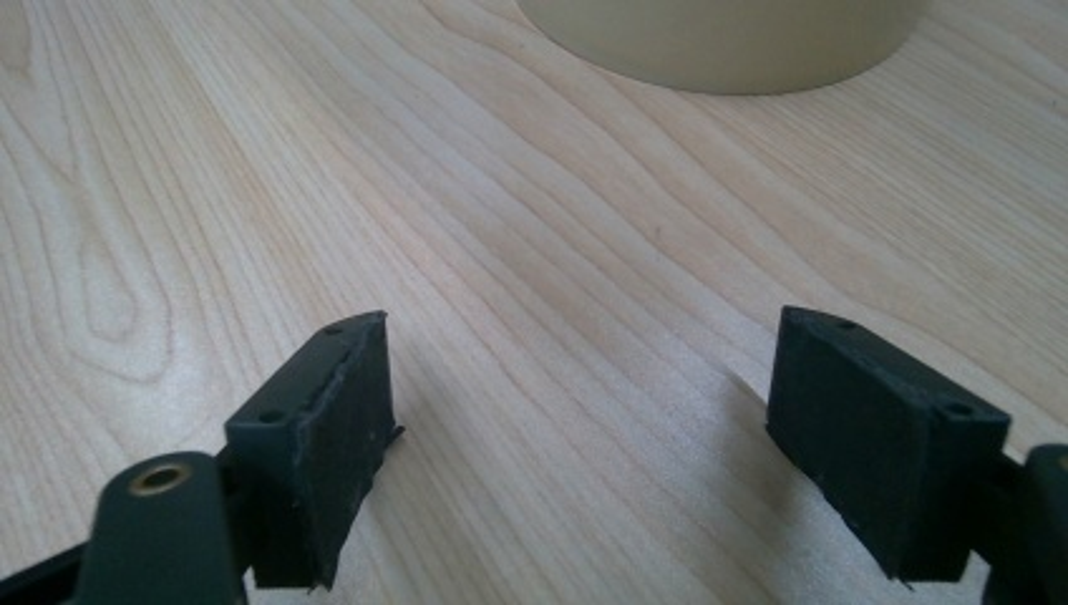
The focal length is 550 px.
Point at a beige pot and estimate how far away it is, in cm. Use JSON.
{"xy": [731, 46], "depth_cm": 13.9}
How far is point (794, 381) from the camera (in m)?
0.081
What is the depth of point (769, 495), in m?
0.097
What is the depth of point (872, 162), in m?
0.136
